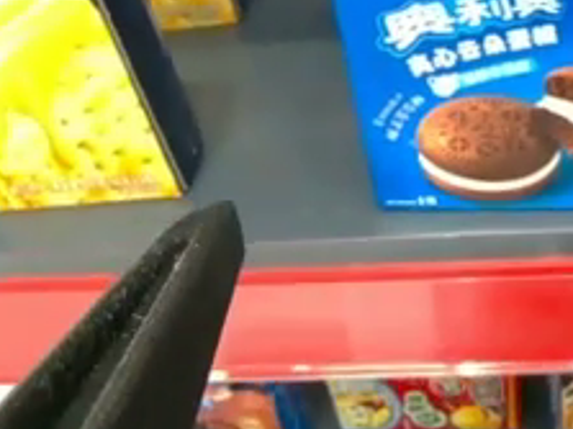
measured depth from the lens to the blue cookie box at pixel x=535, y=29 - 9.5in
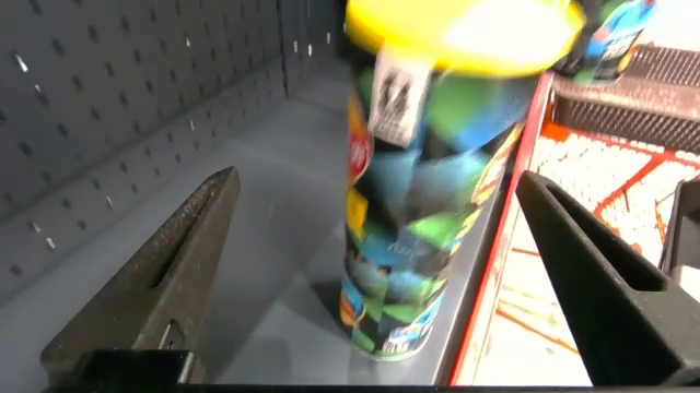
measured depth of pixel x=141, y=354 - 2.5in
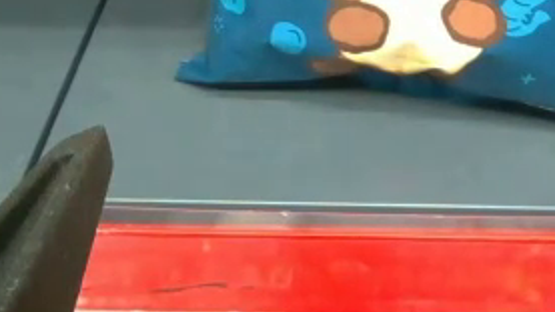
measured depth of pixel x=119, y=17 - 14.3in
